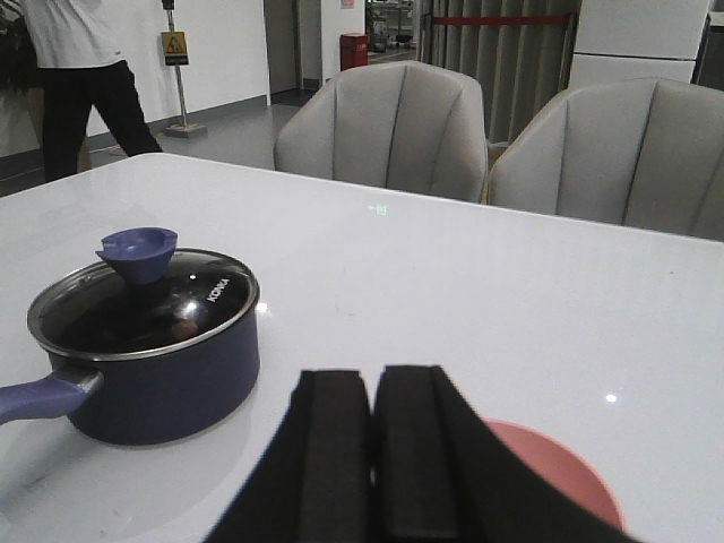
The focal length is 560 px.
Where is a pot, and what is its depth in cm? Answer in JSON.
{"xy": [147, 330], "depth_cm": 39.9}
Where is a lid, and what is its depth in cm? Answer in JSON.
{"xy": [94, 316], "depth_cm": 41.4}
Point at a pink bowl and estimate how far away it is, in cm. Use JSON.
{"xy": [546, 457], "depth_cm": 37.3}
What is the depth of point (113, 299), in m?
0.431
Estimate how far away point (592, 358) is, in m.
0.530
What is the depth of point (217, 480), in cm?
39.5
